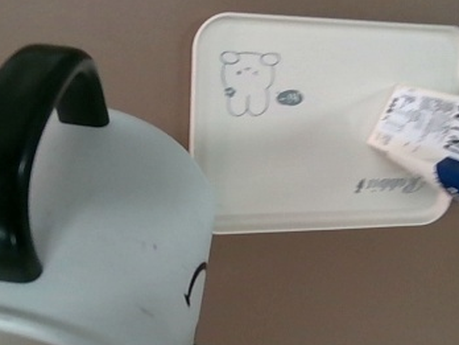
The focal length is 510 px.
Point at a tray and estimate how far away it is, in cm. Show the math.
Location: (290, 90)
Opposite edges: (327, 229), (334, 20)
Size in the image = √((334 - 327)² + (229 - 20)²) = 209 px
True size ≈ 21.9 cm
Depth = focal length · true size / size in the image = 510 · 21.9 / 209 = 53.4 cm
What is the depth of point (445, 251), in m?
0.615
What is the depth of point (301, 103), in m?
0.524
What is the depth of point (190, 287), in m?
0.149
